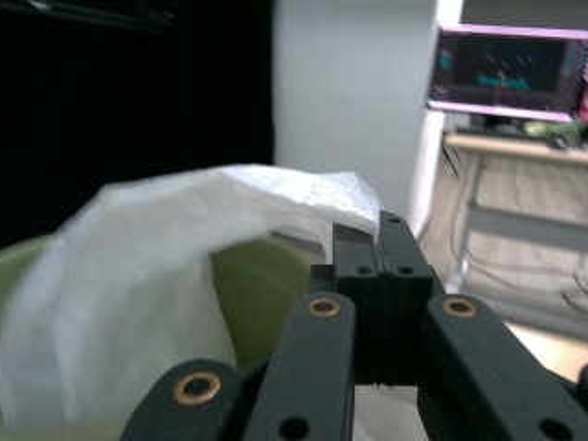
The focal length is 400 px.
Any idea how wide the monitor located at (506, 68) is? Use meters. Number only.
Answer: 0.349
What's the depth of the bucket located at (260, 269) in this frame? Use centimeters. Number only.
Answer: 31.0
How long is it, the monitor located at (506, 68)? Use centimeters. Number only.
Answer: 58.6
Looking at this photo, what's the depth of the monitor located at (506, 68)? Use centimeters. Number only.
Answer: 166.2
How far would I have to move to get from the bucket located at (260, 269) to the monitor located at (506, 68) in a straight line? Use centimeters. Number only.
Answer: 170.5
